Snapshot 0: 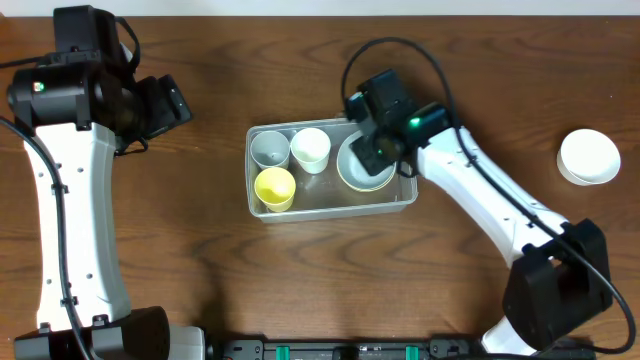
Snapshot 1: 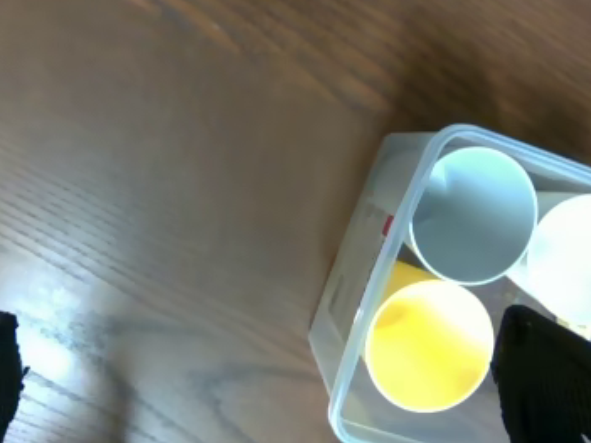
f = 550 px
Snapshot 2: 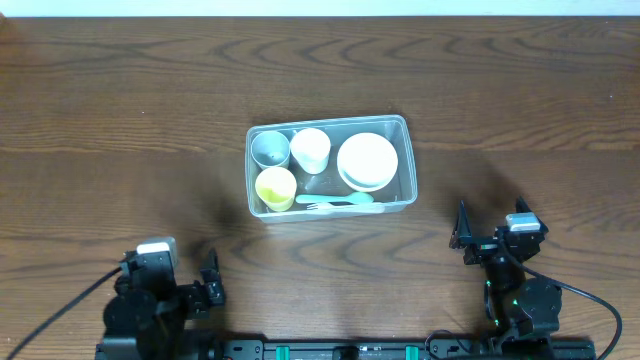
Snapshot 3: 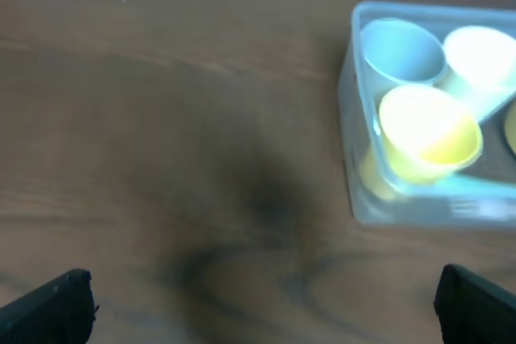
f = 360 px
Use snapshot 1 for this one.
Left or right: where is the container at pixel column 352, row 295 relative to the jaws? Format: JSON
{"result": "right"}

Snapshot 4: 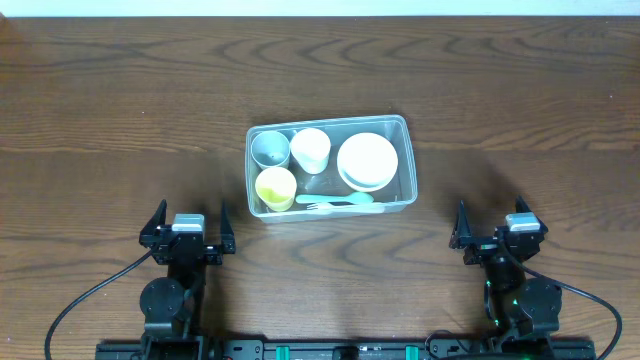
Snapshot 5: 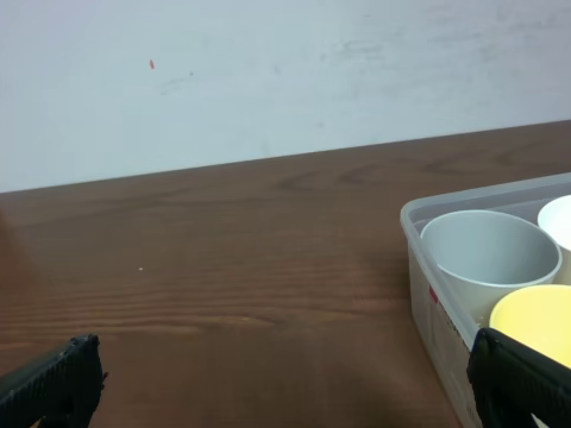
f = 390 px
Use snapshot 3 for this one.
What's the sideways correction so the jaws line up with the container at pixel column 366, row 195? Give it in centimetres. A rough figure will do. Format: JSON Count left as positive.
{"left_cm": -9}

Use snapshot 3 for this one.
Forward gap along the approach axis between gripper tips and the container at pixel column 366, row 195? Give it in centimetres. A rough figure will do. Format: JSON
{"result_cm": 17}

